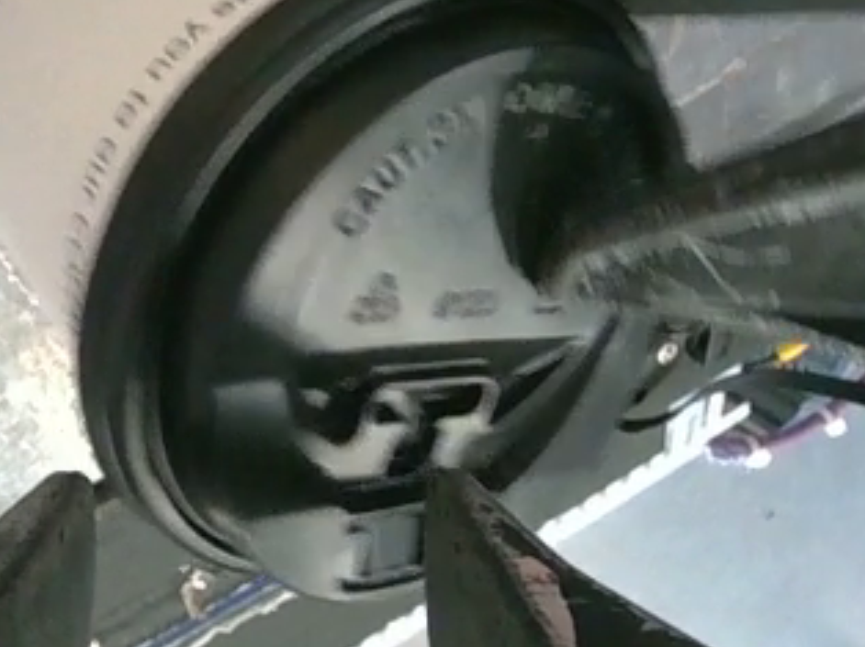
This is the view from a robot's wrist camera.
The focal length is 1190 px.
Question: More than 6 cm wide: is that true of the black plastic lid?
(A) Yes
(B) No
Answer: (A) Yes

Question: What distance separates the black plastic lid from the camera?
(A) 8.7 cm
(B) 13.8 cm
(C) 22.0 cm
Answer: (B) 13.8 cm

